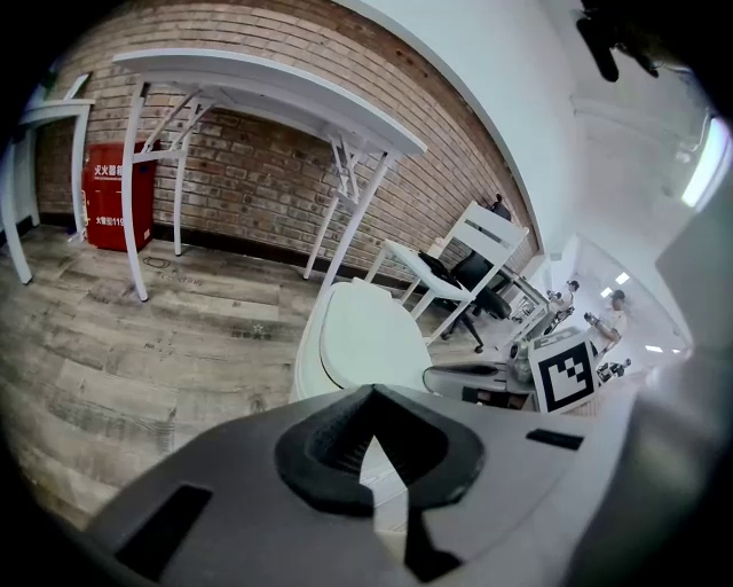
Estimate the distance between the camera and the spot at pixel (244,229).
approximately 0.79 meters
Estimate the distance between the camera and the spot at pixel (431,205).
approximately 1.08 meters
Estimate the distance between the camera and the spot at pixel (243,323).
approximately 0.57 meters
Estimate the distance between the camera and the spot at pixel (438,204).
approximately 1.09 meters
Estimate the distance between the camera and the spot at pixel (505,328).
approximately 2.50 meters
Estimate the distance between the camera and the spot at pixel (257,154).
approximately 0.58 meters
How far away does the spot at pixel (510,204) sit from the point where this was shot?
approximately 1.28 meters
